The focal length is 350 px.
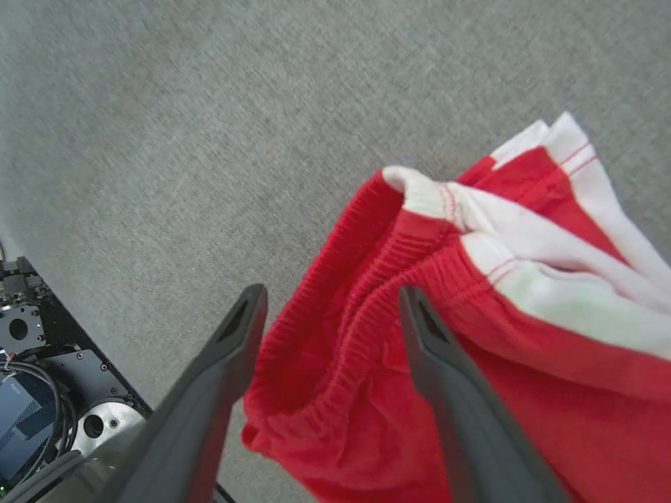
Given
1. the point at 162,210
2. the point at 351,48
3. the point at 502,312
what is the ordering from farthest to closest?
the point at 162,210 → the point at 351,48 → the point at 502,312

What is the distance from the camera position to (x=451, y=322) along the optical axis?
0.368 ft

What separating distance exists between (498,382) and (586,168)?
0.263 feet

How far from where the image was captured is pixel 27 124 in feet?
0.525

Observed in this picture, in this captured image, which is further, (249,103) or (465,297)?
(249,103)

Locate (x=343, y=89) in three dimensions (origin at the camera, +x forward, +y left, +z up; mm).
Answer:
(129, -3, 61)

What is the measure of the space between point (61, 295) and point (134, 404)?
0.892 ft

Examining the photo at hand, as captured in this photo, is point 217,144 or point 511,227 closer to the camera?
point 511,227

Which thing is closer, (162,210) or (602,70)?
(602,70)

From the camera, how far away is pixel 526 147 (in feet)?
0.399

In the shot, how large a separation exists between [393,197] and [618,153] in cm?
8.3

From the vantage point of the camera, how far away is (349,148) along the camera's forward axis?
0.131m

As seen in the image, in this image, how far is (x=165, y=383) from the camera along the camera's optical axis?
169 mm

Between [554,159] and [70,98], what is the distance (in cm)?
20.3

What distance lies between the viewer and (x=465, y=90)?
0.124 m

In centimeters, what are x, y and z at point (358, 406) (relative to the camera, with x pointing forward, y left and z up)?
(13.1, -0.9, -5.8)

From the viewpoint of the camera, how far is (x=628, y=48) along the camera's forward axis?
0.394 ft

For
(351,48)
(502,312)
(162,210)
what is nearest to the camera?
(502,312)

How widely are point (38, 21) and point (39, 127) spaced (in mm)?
48

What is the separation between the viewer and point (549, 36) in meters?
0.122

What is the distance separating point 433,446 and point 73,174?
19.6 centimetres

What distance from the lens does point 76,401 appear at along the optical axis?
1.265 ft

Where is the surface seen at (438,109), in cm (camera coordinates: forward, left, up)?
(12.6, -3.8, 5.2)
